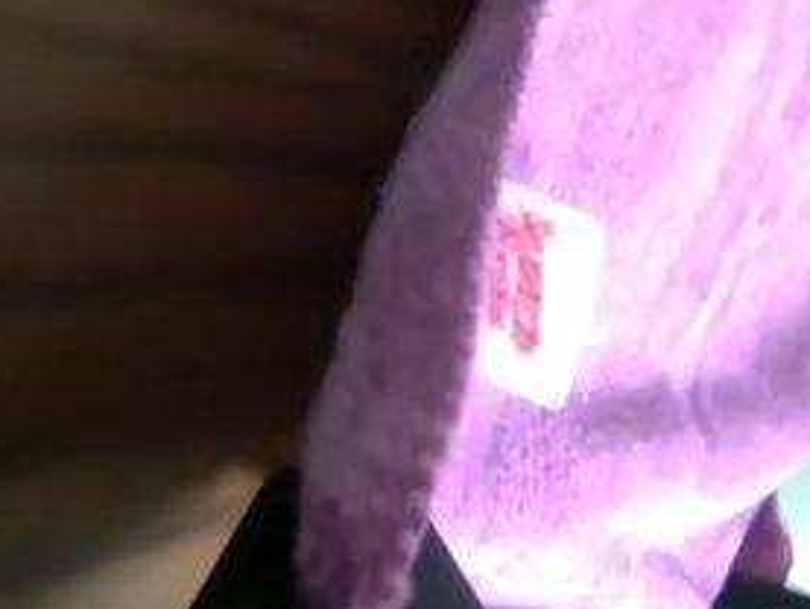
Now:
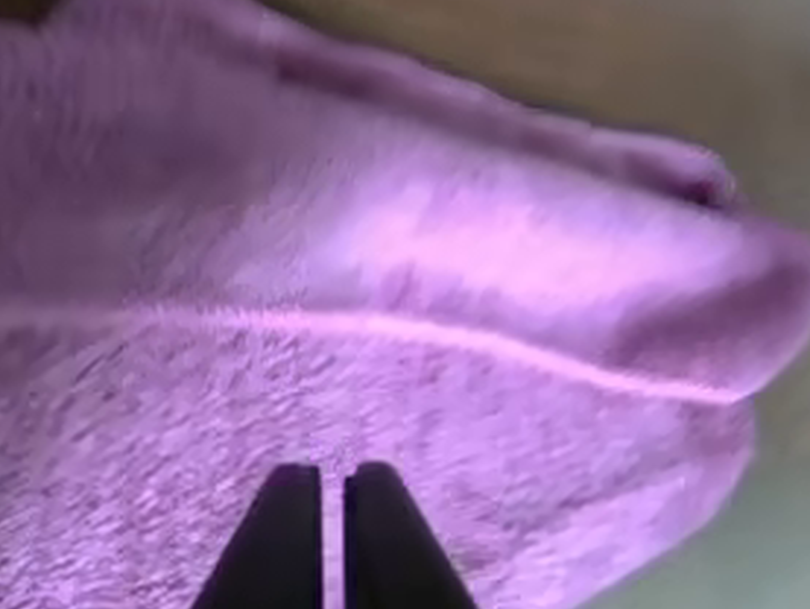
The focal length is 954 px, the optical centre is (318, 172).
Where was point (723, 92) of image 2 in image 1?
out of view
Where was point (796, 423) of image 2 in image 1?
out of view
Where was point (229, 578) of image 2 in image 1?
on the gripper
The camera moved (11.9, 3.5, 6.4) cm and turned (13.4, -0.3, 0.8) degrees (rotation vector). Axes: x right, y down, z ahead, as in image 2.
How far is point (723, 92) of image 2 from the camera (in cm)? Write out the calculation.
In image 1: out of view, so can't triangulate
Estimated depth ≈ 32.7 cm
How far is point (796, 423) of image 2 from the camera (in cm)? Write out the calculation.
In image 1: out of view, so can't triangulate
Estimated depth ≈ 42.9 cm
